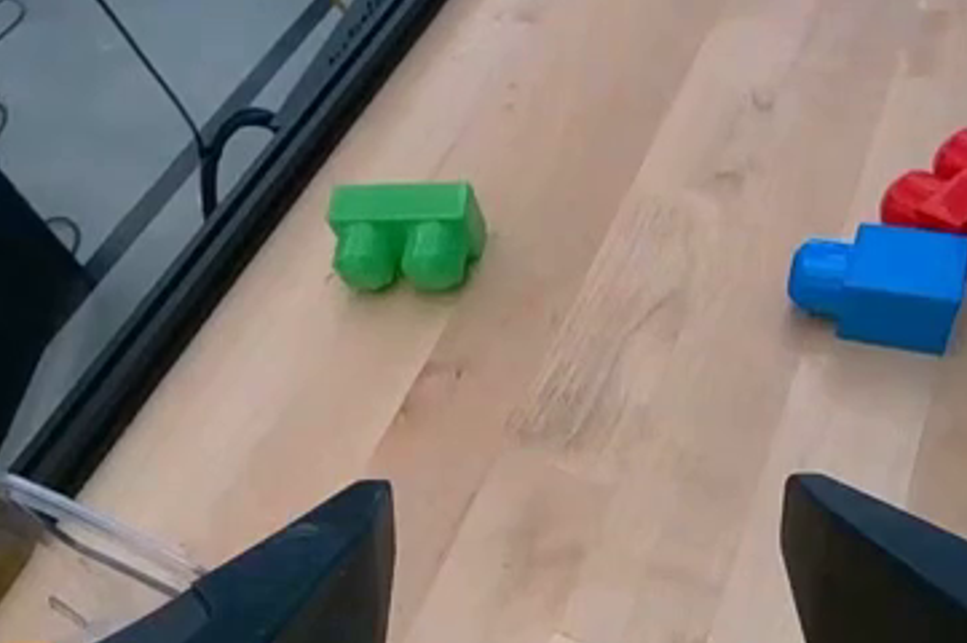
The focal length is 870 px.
If the column index for the green block located at [408, 226] were accidentally copied from the small blue single-stud block located at [879, 282], would it be too large or too small, with columns numbered left to right? too large
Which direction word would guide someone correctly about where the green block located at [408, 226] is relative to the small blue single-stud block located at [879, 282], left or right? left
